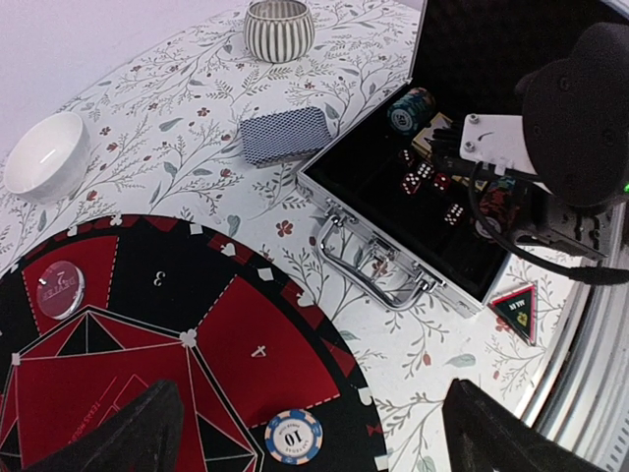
[INFO] camera-to-point (545, 290) distance: 29 cm
[INFO] straight-line distance point (157, 261) to point (330, 193): 17 cm
[INFO] point (536, 80) depth: 10 cm
[INFO] distance from camera to point (330, 193): 29 cm
[INFO] spatial distance point (525, 92) to point (536, 80): 1 cm
[INFO] farther from viewpoint point (587, 305) vs point (525, 92): Point (587, 305)
